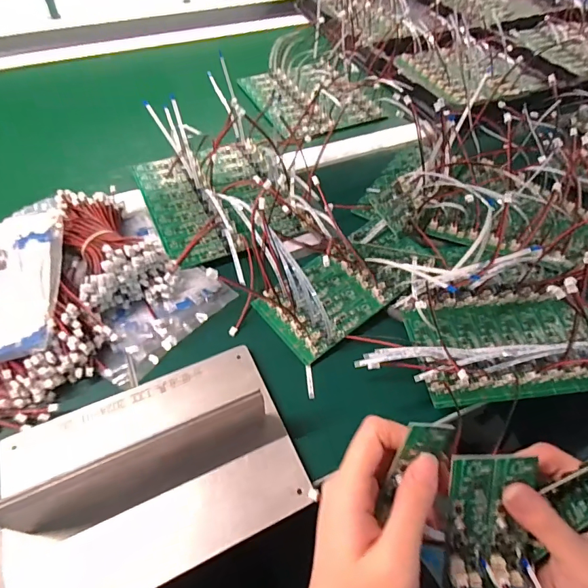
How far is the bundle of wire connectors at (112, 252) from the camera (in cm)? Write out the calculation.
Edges: (103, 193), (103, 313)
Physical size ≈ 11.8 cm
Size in the image = 313 - 193 = 120 px
Focal length ≈ 410 px
Depth = focal length × physical size / size in the image = 410 × 11.8 / 120 = 40.3 cm
